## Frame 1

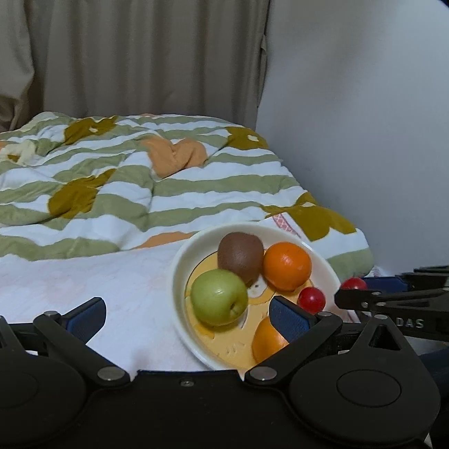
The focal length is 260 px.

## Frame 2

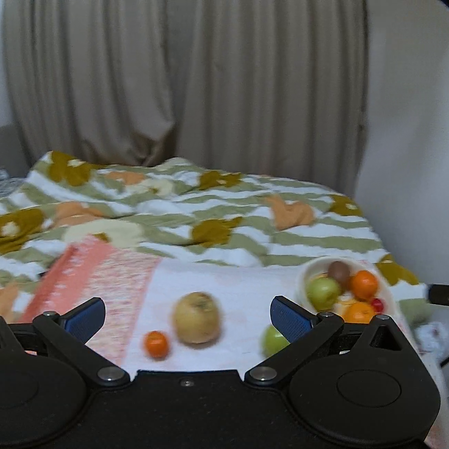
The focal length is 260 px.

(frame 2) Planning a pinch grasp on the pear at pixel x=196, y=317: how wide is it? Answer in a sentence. I'd say 6.6 cm.
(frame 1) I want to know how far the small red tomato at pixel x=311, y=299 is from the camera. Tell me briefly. Depth: 25.1 cm.
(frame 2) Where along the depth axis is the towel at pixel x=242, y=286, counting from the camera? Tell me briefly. 43.4 cm from the camera.
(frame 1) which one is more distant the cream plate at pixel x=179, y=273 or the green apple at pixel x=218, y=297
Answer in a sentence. The cream plate is further away.
